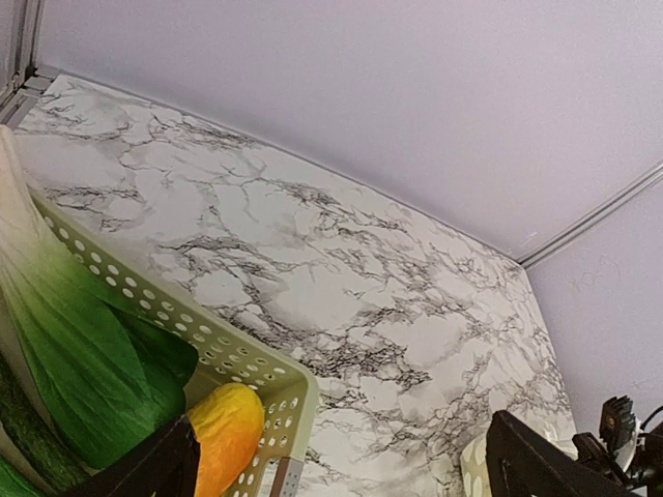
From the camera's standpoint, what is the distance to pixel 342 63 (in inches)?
16.46

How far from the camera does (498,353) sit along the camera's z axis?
1.888ft

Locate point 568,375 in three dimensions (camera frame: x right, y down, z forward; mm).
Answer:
(603, 314, 743)

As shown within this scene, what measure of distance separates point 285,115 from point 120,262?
35.4 cm

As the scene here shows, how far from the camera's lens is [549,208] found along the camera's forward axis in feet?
2.44

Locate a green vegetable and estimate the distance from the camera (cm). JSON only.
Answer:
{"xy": [73, 351], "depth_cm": 15.3}

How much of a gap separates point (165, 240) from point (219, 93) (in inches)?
9.35

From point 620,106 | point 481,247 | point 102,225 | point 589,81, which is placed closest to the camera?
point 102,225

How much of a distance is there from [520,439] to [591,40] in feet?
2.04

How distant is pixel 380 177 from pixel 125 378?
51.6 centimetres

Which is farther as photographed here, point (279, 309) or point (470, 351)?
point (470, 351)

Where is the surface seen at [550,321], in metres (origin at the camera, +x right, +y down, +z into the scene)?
(0.581, 0.181, 0.824)

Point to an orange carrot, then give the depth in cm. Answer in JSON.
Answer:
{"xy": [223, 435], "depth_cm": 19.9}

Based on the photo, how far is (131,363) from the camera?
0.18m

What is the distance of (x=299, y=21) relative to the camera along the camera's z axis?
361mm

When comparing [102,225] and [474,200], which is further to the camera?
[474,200]

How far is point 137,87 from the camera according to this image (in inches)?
15.06

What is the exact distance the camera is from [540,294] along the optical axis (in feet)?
2.88

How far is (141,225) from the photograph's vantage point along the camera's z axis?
0.981 feet
